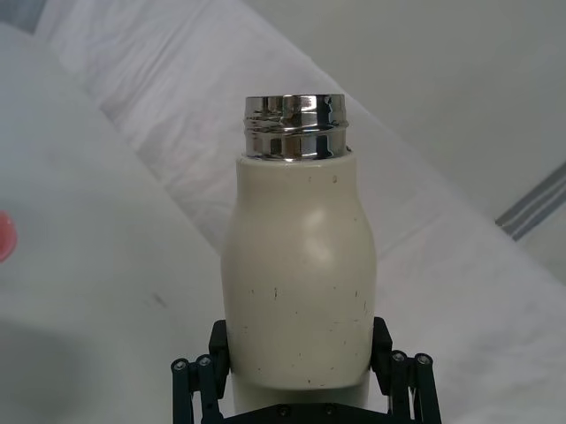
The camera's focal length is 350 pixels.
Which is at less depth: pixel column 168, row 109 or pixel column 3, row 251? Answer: pixel column 3, row 251
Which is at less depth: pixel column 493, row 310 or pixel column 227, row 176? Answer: pixel column 493, row 310
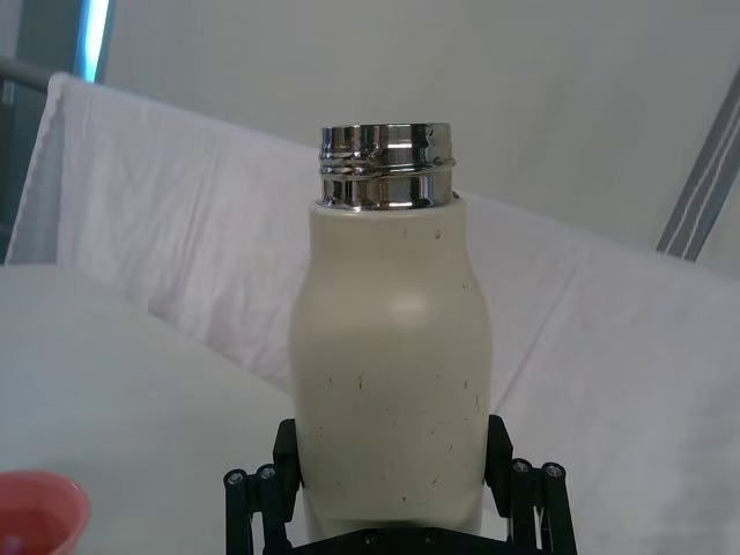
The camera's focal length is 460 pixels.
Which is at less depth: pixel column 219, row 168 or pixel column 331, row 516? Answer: pixel column 331, row 516
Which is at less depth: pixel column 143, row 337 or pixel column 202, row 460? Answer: pixel column 202, row 460
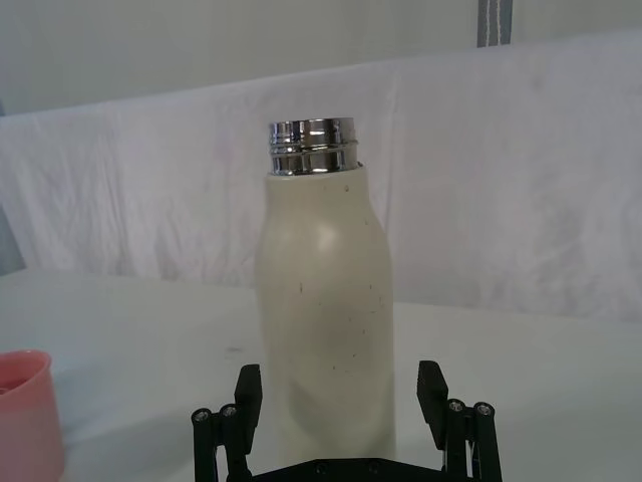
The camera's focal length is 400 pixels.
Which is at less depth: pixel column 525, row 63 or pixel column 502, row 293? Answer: pixel column 525, row 63
